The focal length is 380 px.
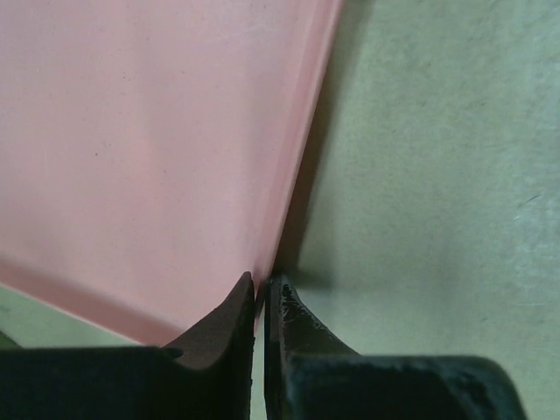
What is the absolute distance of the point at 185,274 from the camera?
0.536ft

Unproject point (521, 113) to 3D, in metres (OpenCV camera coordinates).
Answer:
(0.070, -0.028, 0.106)

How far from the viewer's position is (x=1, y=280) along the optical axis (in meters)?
0.190

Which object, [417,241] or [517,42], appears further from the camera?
[417,241]

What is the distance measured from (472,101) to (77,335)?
21.4cm

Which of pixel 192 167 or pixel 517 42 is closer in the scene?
pixel 517 42

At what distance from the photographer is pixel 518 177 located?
4.43 inches

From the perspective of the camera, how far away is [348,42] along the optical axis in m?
0.113

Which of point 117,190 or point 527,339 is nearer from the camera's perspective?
point 527,339

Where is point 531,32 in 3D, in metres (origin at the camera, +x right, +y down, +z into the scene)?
(0.068, -0.048, 0.099)

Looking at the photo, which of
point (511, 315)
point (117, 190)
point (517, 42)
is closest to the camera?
point (517, 42)

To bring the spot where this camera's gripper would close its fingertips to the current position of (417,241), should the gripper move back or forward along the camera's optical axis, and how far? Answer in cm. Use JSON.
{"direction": "back", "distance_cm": 1.9}

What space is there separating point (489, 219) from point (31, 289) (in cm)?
20.7

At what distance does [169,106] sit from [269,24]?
1.83 inches

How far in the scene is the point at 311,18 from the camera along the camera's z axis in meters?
0.113

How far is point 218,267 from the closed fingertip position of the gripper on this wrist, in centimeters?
2.3

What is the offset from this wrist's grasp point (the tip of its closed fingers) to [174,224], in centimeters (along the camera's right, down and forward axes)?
(-3.8, -2.0, 0.7)

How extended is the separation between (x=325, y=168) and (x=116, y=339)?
0.143 metres

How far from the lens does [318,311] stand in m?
0.151

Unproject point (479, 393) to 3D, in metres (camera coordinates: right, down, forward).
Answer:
(0.017, 0.015, 0.030)

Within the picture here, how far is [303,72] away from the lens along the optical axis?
0.119m

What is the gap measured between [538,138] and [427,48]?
4.2 centimetres

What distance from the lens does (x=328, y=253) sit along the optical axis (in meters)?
0.140

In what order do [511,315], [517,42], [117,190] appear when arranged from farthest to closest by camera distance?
[117,190] > [511,315] > [517,42]

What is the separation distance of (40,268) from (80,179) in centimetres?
6.2

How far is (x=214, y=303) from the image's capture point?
0.539 ft

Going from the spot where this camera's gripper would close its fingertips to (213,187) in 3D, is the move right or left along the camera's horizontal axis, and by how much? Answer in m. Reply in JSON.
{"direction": "left", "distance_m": 0.021}
